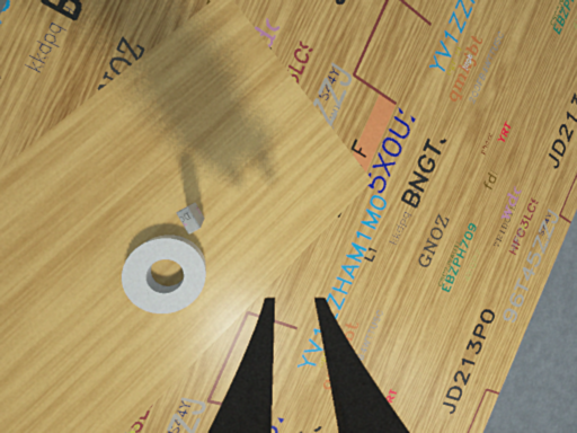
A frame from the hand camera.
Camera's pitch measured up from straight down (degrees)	16
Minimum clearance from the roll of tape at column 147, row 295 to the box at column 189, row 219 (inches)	0.7
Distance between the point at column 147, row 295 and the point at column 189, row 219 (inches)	4.0
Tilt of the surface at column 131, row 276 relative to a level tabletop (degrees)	0
